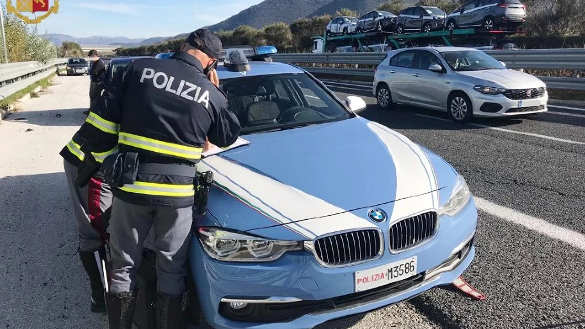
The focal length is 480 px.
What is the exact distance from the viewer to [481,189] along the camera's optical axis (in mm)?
5301

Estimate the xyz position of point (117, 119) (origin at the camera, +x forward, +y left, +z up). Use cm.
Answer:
(251, 92, 24)

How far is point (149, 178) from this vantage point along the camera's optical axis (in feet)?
7.83

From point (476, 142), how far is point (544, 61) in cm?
663

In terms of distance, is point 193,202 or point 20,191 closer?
point 193,202

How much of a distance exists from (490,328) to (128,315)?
6.84 ft

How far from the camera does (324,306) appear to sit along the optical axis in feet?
8.11

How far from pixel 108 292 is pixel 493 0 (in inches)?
836

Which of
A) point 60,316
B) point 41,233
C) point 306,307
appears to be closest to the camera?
point 306,307

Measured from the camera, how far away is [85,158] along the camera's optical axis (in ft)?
9.30

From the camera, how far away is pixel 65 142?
8773 millimetres

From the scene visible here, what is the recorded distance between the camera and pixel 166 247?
2498 mm

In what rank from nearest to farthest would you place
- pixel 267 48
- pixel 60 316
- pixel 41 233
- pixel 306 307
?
1. pixel 306 307
2. pixel 60 316
3. pixel 41 233
4. pixel 267 48

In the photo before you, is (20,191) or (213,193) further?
(20,191)

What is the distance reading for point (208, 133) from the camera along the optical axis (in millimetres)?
2551

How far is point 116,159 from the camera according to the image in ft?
7.86

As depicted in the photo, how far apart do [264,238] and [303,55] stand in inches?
934

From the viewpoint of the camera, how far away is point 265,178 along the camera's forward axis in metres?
2.79

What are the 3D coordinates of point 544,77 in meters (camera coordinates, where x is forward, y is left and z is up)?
(12.28, -6.49, 2.24)

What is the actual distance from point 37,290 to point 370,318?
2366 mm

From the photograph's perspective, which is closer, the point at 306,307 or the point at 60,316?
the point at 306,307

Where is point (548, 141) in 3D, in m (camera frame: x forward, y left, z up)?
(7.48, -4.02, 0.36)

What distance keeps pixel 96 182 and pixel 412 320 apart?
2.19 m
